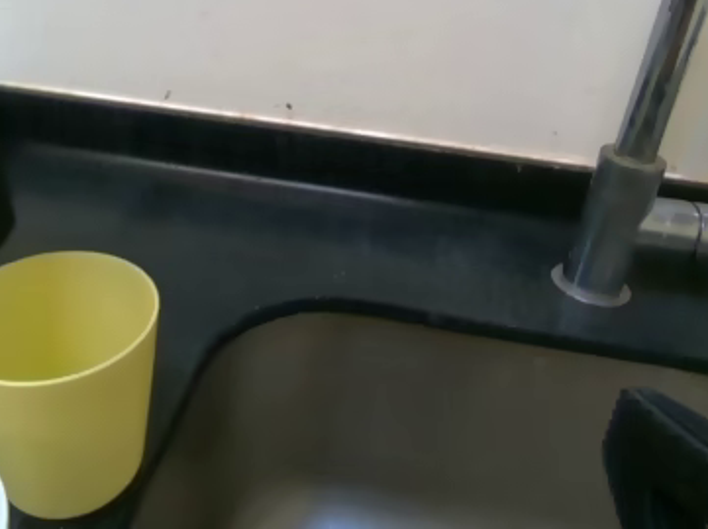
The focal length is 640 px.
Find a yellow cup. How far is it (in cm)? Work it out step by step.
Position in the image: (51, 320)
Edges: (23, 259), (121, 488)
Size in pixels = √((121 - 23)² + (488 - 259)²) = 249 px
Physical size ≈ 10.1 cm
Distance = focal length · physical size / size in pixels = 640 · 10.1 / 249 = 26.0 cm
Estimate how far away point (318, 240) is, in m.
0.450
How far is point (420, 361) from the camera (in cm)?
37.1
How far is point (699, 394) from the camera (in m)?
0.359
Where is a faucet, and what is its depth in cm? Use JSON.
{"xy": [632, 218], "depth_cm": 38.7}
